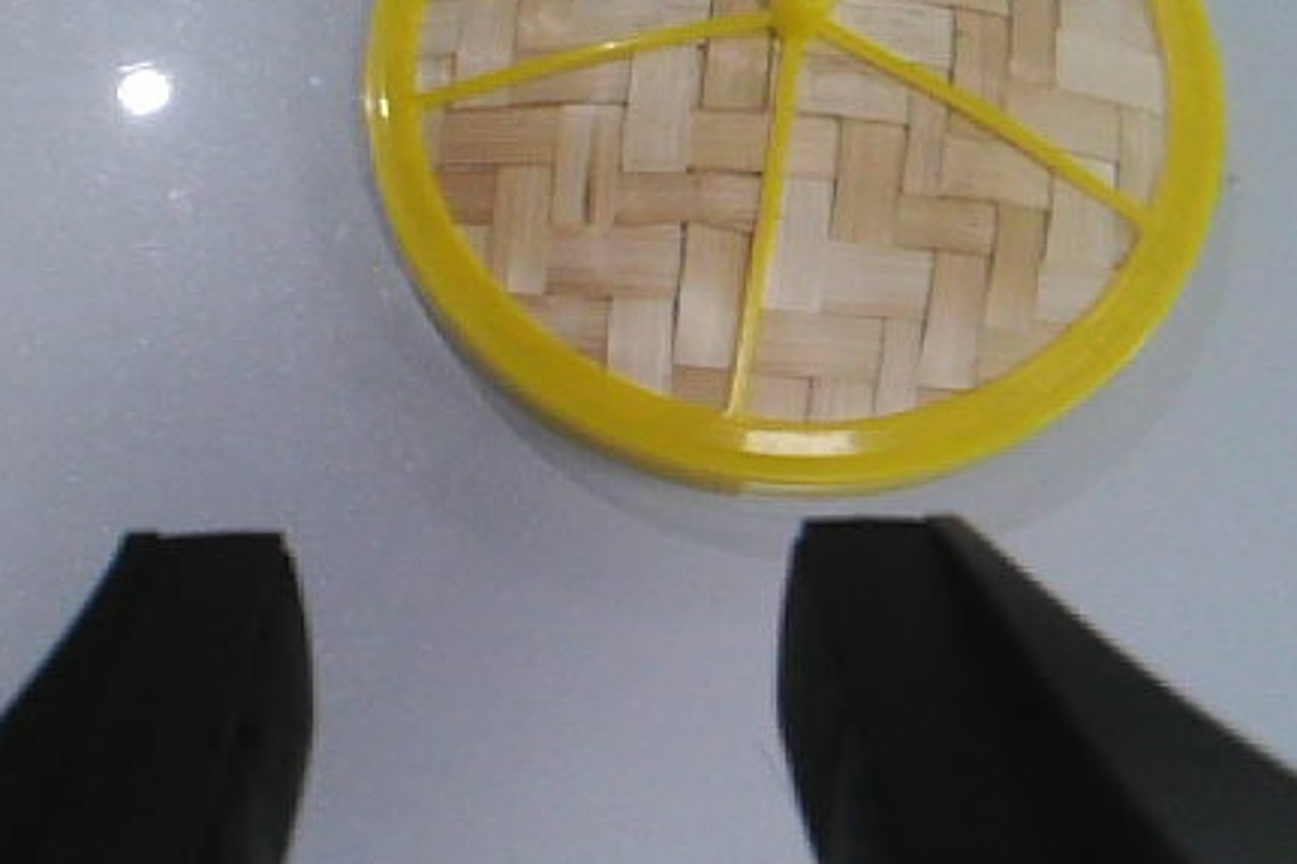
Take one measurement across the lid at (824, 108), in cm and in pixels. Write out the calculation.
Actual span ≈ 21.7 cm
Edges: (368, 108), (1217, 108)
Apparent span = 1217 - 368 = 849 px
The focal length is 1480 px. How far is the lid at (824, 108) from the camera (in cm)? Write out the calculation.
Depth = focal length × actual span / apparent span = 1480 × 21.7 / 849 = 37.8 cm
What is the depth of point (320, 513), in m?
0.363
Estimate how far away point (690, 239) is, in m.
0.355
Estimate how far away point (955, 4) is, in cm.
37.5
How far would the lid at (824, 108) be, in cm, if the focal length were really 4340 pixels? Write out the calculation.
Depth = focal length × actual span / apparent span = 4340 × 21.7 / 849 = 110.9 cm
